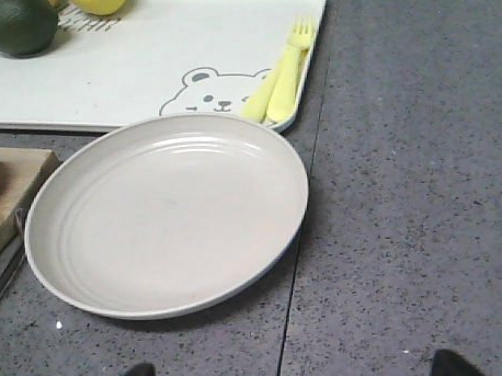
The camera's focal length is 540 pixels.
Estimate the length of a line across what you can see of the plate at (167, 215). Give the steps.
Physical size ≈ 19.2 cm
Opposite edges: (28, 255), (306, 178)
Size in the image = √((306 - 28)² + (255 - 178)²) = 288 px
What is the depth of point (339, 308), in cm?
33.8
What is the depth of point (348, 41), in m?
0.547
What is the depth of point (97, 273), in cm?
37.2
